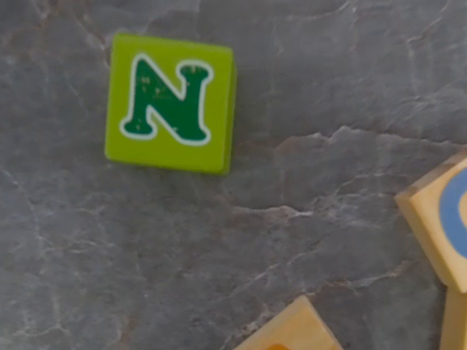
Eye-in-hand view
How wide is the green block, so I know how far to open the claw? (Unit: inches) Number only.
1.2
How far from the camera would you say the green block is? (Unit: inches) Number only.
3.6
